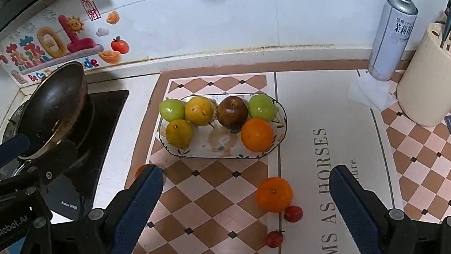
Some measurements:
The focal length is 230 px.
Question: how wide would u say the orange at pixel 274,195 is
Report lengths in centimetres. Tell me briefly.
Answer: Somewhere near 6.2 cm.

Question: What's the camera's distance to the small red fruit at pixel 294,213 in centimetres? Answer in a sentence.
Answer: The small red fruit at pixel 294,213 sits about 34.7 cm away.

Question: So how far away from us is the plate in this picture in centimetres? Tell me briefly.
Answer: Roughly 47.4 cm.

